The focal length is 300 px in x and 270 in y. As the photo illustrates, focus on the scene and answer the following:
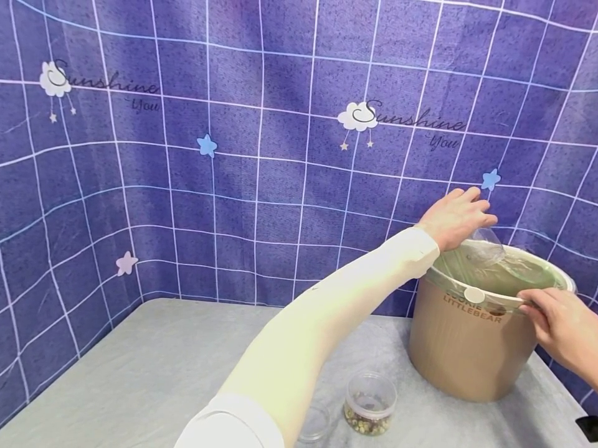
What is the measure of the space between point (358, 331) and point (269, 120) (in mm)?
590

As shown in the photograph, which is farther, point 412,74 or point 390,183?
point 390,183

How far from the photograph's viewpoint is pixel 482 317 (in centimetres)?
45.4

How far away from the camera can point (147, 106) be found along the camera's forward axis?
658 millimetres

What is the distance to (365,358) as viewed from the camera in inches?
25.24

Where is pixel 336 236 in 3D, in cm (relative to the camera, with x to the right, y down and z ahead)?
(9.3, 3.4, 72.0)

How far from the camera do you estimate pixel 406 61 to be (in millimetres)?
514

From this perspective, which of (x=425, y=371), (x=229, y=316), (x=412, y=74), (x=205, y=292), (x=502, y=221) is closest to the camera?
(x=412, y=74)

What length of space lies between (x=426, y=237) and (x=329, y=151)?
0.31 meters

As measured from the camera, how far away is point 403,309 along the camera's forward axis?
0.77 m

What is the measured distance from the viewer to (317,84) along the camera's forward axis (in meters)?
0.56

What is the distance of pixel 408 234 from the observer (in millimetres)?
410

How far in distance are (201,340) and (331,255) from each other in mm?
363

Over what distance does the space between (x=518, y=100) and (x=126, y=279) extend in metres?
0.98

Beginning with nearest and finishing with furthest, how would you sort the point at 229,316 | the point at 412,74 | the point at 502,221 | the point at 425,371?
the point at 412,74, the point at 425,371, the point at 502,221, the point at 229,316

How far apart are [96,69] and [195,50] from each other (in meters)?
0.20

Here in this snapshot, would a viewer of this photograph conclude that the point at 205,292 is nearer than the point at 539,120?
No

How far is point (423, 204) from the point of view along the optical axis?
61.0 cm

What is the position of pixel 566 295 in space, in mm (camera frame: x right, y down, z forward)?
(368, 109, 371)

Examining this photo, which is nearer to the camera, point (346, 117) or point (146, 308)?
point (346, 117)

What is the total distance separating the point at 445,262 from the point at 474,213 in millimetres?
237

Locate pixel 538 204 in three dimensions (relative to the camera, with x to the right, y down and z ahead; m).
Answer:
(0.543, -0.050, 0.617)

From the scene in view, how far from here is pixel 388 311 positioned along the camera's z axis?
78.9 centimetres
